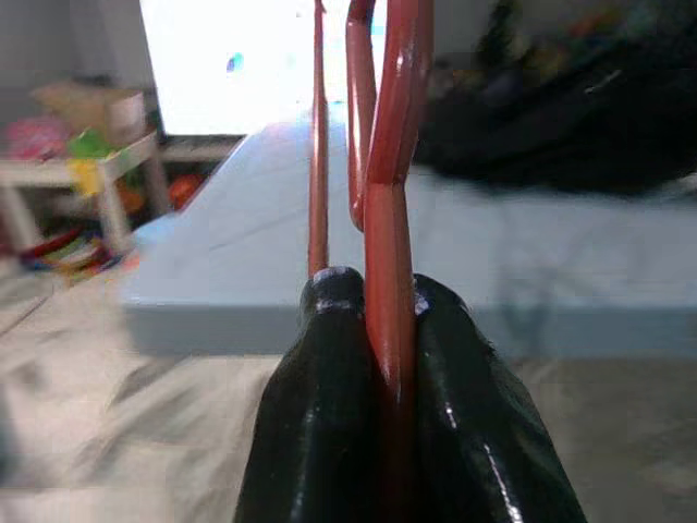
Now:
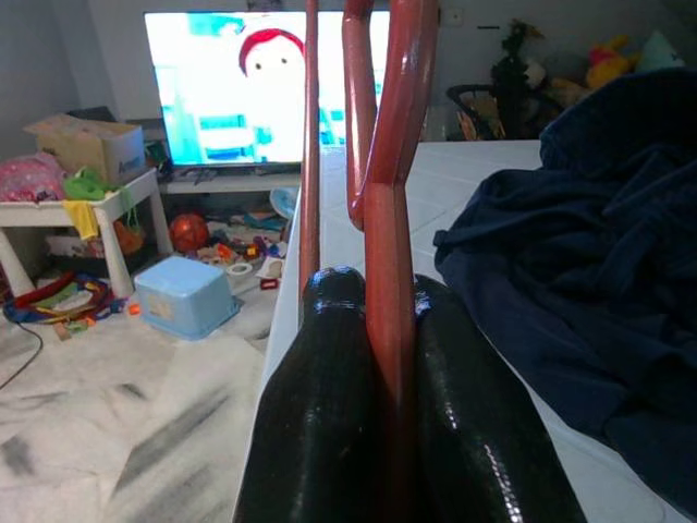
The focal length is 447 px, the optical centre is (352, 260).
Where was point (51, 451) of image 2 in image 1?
[59, 374]
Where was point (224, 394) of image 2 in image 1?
hidden
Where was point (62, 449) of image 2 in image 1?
[69, 372]
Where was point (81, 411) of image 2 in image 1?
[85, 343]
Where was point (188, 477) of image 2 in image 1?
[176, 397]
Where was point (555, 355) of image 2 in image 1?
hidden
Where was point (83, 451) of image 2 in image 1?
[86, 375]
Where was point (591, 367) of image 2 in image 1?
hidden
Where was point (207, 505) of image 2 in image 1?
[190, 417]
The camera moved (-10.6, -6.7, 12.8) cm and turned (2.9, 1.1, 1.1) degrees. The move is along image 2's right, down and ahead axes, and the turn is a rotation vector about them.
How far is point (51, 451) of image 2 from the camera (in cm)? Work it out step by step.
In image 1: (59, 374)
Lens distortion: small
Without the rotation = (59, 374) rotated by (-2.9, -1.1, -1.1) degrees = (45, 406)
Disparity in y = 406 - 451 = -45 px
Pixels from centre = 406 - 260 = 146 px
Depth = (focal length * move down - pixels from centre * move ahead) / disparity = (447 * (-6.7) - 146 * 12.8) / (-45) = (-2994.9 - 1868.8) / (-45) = -4863.7 / (-45) = 108.1 cm
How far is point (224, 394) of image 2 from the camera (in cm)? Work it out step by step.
In image 1: hidden, so can't triangulate
Estimated depth: about 123.2 cm
